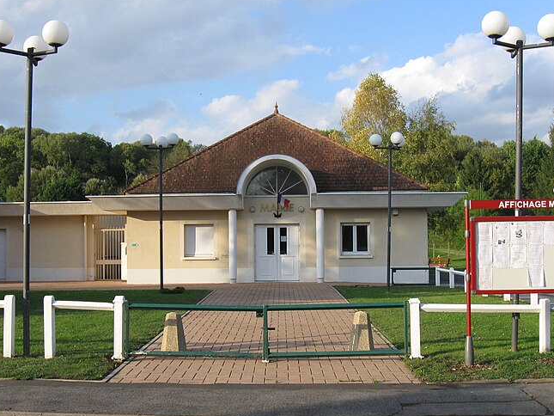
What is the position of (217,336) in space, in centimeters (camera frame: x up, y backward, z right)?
(-242, -1280, -112)

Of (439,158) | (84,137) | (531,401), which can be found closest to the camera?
(531,401)

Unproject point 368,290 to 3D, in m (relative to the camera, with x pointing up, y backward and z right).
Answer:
(-2.76, -22.44, 3.03)

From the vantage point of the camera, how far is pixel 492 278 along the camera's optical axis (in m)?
10.0

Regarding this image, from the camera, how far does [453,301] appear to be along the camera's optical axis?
60.3ft

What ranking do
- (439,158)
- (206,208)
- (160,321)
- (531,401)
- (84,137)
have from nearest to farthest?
1. (531,401)
2. (160,321)
3. (206,208)
4. (439,158)
5. (84,137)

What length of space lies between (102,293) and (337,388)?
14714 millimetres

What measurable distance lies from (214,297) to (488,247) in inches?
470

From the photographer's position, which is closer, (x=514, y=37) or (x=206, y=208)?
(x=514, y=37)

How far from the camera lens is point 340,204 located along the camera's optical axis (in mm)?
26000

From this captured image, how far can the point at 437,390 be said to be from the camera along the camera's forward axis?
28.2 feet

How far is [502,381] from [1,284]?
915 inches

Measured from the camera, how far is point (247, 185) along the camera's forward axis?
26802mm

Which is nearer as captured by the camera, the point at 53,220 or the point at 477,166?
the point at 53,220

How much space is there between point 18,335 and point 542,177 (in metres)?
57.0

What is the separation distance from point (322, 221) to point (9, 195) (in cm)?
4005

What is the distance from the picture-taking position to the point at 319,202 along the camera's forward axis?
85.0 feet

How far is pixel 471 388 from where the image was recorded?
8.72m

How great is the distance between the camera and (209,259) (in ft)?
88.3

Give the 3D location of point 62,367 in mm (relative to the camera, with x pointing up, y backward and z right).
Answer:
(-2292, -9805, -3088)

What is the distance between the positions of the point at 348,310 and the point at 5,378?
9.46 m

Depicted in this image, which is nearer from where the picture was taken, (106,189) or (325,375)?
(325,375)

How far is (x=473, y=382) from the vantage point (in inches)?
356
